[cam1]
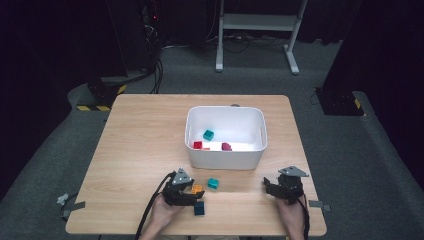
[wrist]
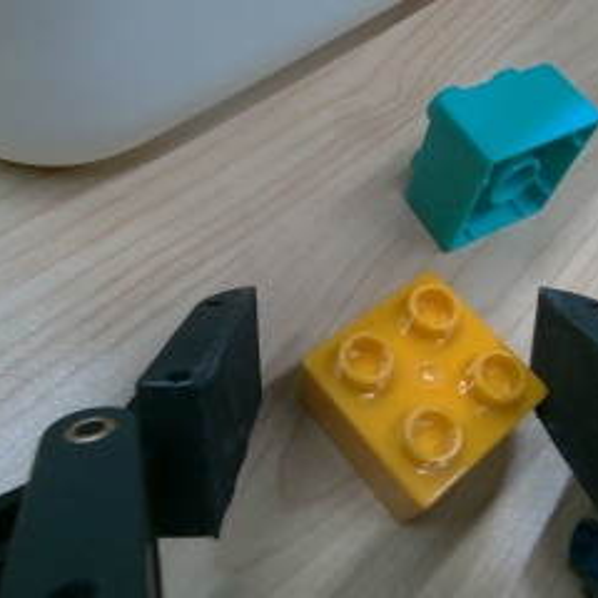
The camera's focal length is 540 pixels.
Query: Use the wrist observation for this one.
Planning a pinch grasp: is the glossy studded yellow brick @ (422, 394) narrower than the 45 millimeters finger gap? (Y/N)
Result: Y
